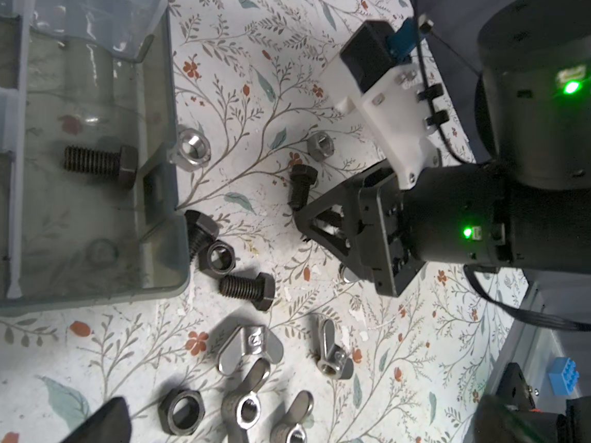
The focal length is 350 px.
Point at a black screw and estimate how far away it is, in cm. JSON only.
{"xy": [255, 289], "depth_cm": 22.8}
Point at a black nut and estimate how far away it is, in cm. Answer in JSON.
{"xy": [179, 420], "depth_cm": 19.1}
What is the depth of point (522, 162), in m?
0.155
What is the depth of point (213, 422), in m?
0.206
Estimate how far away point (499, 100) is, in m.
0.146
